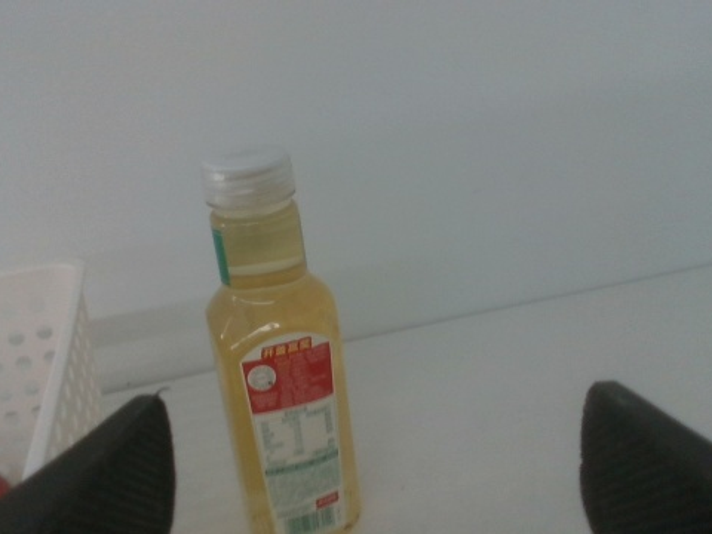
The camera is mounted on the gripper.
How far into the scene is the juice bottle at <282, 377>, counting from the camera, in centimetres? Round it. Approx. 30cm
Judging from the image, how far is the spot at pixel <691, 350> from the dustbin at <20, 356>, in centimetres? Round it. Approx. 45cm
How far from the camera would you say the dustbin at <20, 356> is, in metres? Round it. Approx. 0.38m
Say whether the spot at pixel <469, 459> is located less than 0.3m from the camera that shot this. No
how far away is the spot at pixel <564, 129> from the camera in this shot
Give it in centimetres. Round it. Approx. 52cm
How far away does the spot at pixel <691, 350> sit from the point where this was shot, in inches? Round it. Approx. 19in
